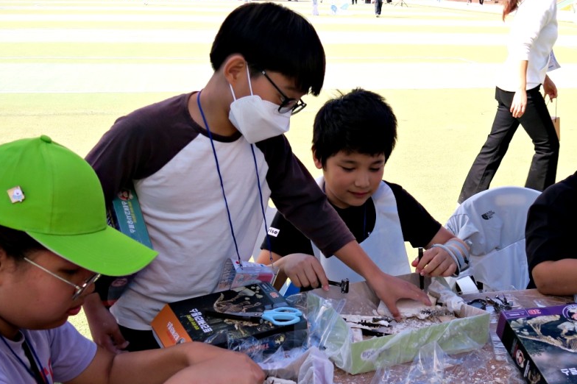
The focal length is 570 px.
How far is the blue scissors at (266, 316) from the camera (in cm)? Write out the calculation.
Edge pixels: (211, 316), (301, 313)
Actual size across the view ≈ 24.3 cm
Size in pixels = √((301 − 211)² + (316 − 313)²) = 90 px
Depth = focal length × actual size ÷ size in pixels = 570 × 24.3 ÷ 90 = 153.9 cm
